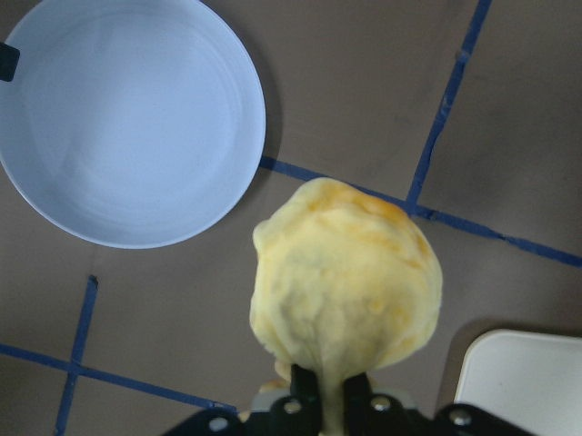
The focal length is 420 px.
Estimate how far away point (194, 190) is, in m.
0.360
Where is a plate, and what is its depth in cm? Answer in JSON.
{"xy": [126, 118], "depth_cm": 34.9}
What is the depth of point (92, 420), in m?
0.406
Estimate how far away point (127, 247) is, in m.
0.356
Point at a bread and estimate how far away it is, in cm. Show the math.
Position in the image: (346, 272)
Endpoints: (270, 218), (399, 361)
Apparent size = √((399 - 270)² + (361 - 218)²) = 193 px
Physical size ≈ 7.5 cm
Distance = focal length · physical size / apparent size = 420 · 7.5 / 193 = 16.3 cm
